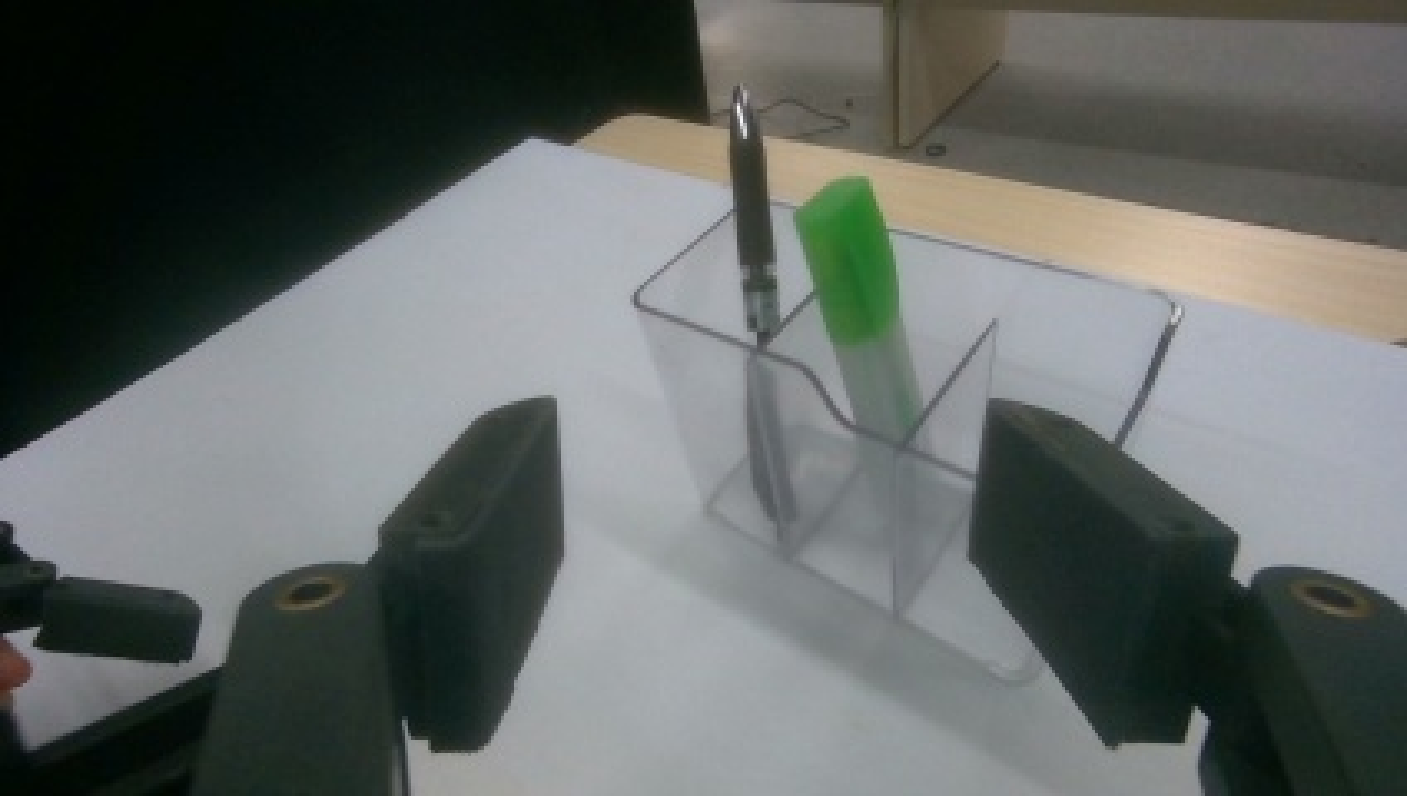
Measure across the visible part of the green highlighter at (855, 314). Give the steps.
Real span ≈ 2.0 cm
Opposite edges: (828, 323), (898, 302)
Apparent span = √((898 - 828)² + (323 - 302)²) = 73 px
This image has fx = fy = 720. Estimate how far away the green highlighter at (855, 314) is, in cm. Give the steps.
Depth = focal length × real span / apparent span = 720 × 2.0 / 73 = 19.7 cm
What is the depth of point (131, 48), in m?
0.721
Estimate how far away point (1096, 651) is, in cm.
7.6
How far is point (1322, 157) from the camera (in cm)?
148.6
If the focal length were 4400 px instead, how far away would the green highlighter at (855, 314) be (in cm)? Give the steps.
Depth = focal length × real span / apparent span = 4400 × 2.0 / 73 = 120.5 cm
